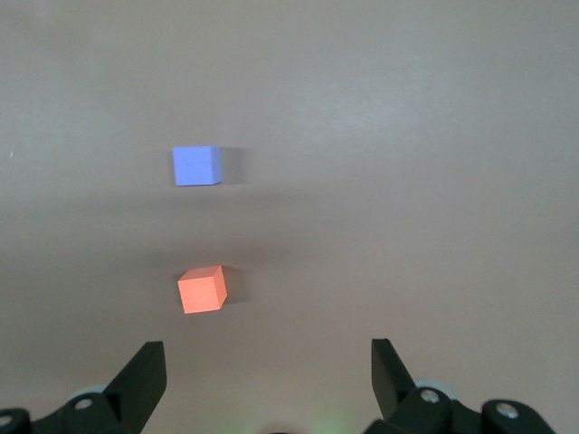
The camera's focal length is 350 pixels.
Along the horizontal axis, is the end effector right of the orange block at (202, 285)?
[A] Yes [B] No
A
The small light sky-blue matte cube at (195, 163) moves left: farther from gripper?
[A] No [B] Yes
B
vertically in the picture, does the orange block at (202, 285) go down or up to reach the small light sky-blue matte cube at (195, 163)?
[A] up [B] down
A
